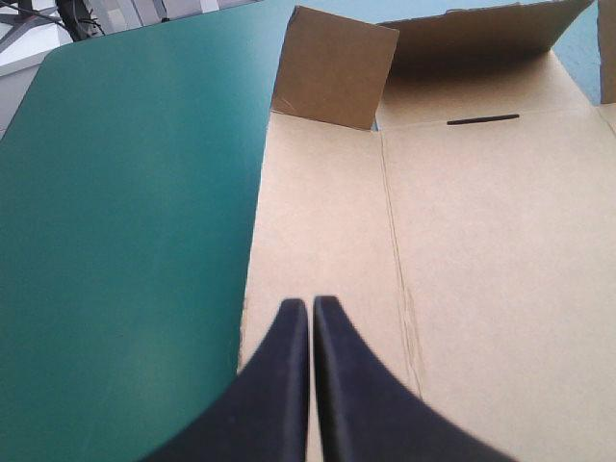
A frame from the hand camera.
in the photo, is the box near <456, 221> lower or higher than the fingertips The box near <456, 221> is higher in the photo.
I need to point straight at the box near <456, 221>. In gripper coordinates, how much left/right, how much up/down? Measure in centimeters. The sideways and vertical offset from the gripper's axis to the box near <456, 221> is 11.0 cm to the right and 6.0 cm down.
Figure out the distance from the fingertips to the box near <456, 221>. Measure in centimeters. From the end effector fingertips to the box near <456, 221> it is 24.9 cm.
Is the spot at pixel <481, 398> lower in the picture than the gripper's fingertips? Yes.
